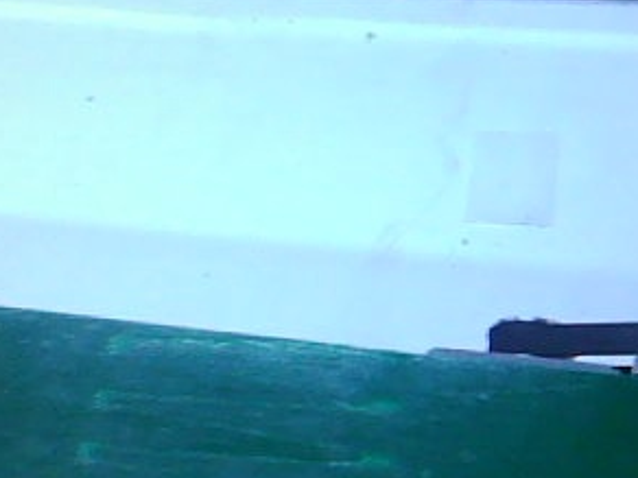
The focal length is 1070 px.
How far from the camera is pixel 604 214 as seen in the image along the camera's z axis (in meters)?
0.368

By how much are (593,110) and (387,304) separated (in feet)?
0.355

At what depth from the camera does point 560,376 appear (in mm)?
260

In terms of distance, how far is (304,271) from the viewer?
1.223 feet

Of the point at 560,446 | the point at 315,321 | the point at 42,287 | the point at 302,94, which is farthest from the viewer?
the point at 302,94

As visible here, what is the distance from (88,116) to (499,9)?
0.168 meters

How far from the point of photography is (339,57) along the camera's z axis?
429 millimetres

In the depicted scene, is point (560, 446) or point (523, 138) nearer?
point (560, 446)

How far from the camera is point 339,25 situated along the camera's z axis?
43.9 centimetres

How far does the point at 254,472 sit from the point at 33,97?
238mm

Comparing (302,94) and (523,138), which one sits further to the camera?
(302,94)

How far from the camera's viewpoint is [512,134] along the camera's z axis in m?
0.394

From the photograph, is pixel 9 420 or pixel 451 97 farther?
pixel 451 97

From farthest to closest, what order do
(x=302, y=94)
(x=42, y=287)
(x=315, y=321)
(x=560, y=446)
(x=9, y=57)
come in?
(x=9, y=57) > (x=302, y=94) > (x=42, y=287) > (x=315, y=321) > (x=560, y=446)

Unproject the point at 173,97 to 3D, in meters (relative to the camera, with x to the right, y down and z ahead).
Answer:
(-0.058, -0.056, 0.431)

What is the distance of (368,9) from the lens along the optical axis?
0.442 m

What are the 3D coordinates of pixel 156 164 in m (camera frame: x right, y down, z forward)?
(-0.062, -0.028, 0.412)

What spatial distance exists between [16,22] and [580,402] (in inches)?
12.40

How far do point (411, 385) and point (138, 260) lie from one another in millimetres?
152

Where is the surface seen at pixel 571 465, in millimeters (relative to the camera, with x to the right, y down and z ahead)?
(59, 53, 248)

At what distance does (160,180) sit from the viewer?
0.407m

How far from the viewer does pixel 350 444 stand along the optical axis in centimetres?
25.9

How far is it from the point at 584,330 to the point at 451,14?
18.5cm
